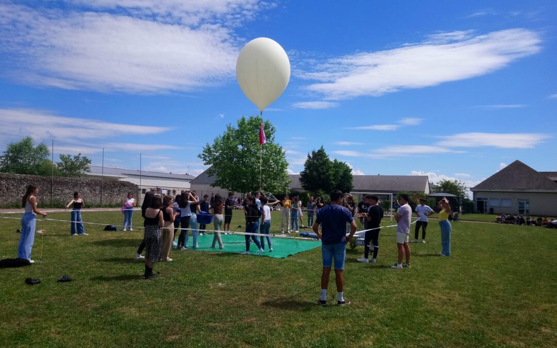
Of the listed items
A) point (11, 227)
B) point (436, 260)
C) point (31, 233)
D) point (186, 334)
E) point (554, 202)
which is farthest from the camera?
point (554, 202)

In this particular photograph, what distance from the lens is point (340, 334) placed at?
4555mm

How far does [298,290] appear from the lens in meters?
6.60

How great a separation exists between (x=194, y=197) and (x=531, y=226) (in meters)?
25.9

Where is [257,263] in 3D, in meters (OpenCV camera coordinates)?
(-0.56, 2.33, 8.95)

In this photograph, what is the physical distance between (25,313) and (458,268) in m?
9.28

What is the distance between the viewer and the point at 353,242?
11.5m

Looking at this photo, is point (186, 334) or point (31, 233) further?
point (31, 233)

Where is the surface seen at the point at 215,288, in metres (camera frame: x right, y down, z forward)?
(-1.20, 2.20, 6.61)

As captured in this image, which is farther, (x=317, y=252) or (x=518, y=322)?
(x=317, y=252)

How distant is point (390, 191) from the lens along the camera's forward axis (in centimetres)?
6194

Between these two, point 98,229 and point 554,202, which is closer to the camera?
point 98,229

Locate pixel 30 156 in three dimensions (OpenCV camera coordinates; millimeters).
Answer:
(-39217, -2693, 54531)

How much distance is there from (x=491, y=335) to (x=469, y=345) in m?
0.57

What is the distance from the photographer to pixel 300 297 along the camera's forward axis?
610cm

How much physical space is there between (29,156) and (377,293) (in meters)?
63.4

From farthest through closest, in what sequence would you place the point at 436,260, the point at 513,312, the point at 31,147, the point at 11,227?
1. the point at 31,147
2. the point at 11,227
3. the point at 436,260
4. the point at 513,312

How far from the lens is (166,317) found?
16.6 ft

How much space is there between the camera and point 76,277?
7.26 meters

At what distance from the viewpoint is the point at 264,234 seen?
389 inches

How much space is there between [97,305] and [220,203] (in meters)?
5.87

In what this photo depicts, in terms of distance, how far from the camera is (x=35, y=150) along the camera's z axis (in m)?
55.0

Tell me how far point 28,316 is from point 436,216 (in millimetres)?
35408
